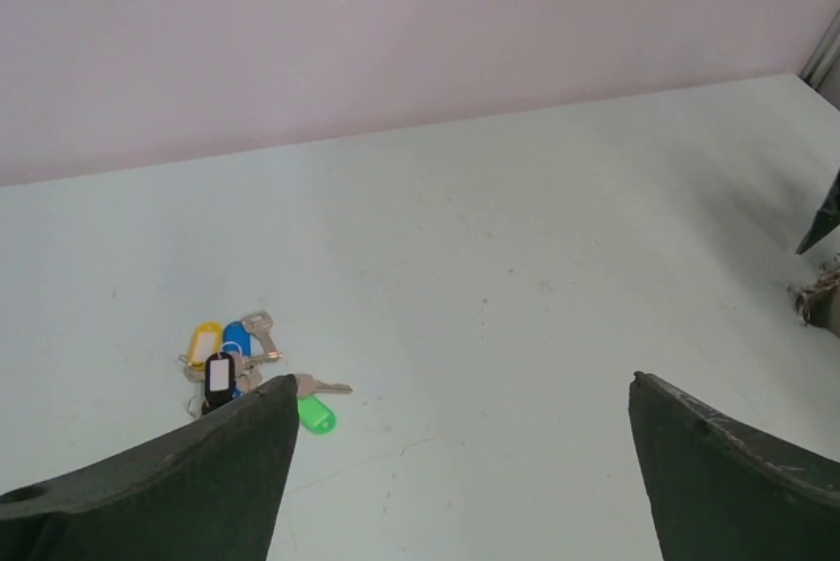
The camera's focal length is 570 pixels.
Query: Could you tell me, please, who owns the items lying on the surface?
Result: I'm sorry, but I can't tell who owns them from the photo.
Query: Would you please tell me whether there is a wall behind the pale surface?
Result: Yes, there is.
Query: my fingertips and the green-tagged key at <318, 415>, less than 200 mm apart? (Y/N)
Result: N
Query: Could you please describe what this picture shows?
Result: A small pile of keys with colourful tags lies on a pale surface, with two dark gripper fingers in the foreground and part of another object at the right edge.
